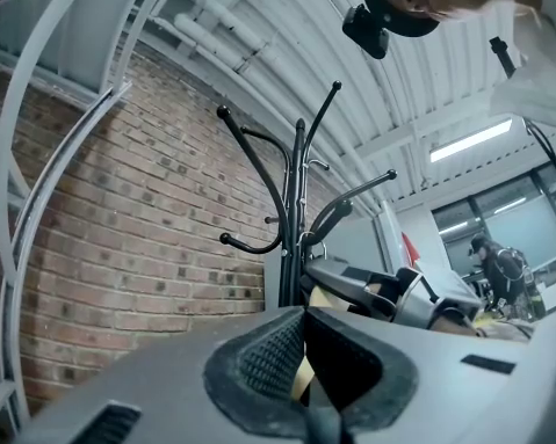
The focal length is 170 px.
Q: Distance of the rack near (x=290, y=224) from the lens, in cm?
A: About 30.9 cm.
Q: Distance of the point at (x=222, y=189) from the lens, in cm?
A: About 86.0 cm.
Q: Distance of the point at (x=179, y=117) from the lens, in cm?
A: About 78.4 cm.
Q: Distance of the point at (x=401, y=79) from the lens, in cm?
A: About 112.4 cm.
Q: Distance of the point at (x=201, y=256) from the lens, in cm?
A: About 67.7 cm.
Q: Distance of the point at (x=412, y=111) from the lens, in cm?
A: About 133.7 cm.
